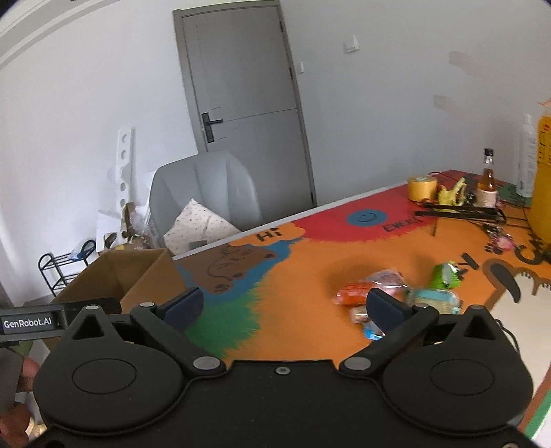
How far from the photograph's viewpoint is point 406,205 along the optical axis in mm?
572

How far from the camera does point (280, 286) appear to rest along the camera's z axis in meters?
0.391

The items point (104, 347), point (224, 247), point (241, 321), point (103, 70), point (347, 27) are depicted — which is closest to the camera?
point (104, 347)

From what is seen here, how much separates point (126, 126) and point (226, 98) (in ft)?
2.548

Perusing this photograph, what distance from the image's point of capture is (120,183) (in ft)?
5.124

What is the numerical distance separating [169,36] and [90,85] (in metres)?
0.700

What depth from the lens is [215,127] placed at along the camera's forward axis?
1771 mm

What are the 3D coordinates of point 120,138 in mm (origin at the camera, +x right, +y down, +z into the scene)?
(-1177, -638, 1510)

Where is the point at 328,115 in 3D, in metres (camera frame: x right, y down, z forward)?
(0.301, -0.751, 1.613)

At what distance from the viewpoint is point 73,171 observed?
1456 millimetres

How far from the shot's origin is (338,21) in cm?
109.1

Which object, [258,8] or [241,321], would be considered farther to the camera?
[258,8]

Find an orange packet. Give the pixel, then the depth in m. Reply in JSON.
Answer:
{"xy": [354, 296], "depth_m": 0.304}

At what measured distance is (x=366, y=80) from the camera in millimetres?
1124

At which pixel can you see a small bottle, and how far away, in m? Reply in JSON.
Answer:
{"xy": [487, 182], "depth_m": 0.440}

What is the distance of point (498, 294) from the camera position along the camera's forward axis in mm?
255

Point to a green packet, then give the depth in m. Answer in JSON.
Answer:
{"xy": [446, 275], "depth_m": 0.291}

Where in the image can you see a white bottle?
[527, 159]

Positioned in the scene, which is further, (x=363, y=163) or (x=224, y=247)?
(x=363, y=163)

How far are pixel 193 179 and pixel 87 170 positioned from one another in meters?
1.175

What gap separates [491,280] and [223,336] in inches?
15.38

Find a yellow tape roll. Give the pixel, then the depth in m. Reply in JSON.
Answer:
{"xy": [422, 187], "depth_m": 0.558}
